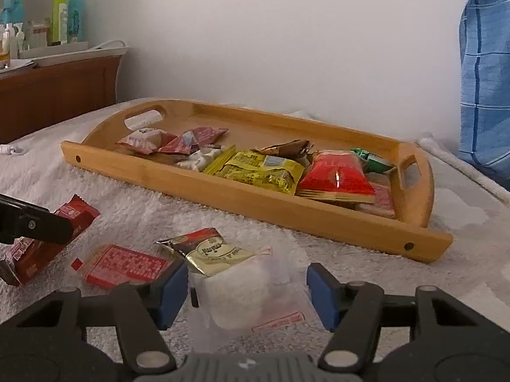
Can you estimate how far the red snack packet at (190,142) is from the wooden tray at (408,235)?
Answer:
~22.9 cm
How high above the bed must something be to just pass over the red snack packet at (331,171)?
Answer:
~4.7 cm
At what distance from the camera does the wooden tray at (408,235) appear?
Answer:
~20.9 cm
